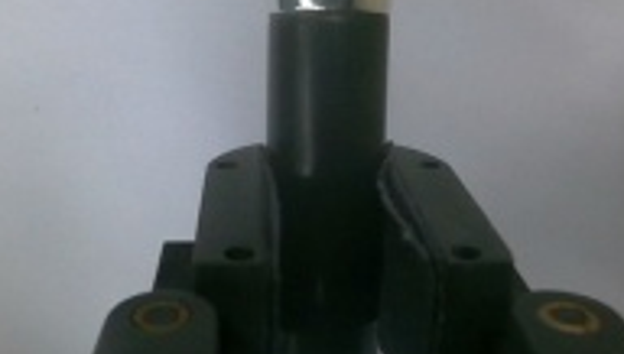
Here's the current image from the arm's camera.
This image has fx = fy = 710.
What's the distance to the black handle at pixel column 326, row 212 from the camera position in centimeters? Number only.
8.5
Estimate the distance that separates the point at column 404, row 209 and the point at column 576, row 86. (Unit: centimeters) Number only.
8.9
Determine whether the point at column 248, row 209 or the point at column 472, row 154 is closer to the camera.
point at column 248, row 209
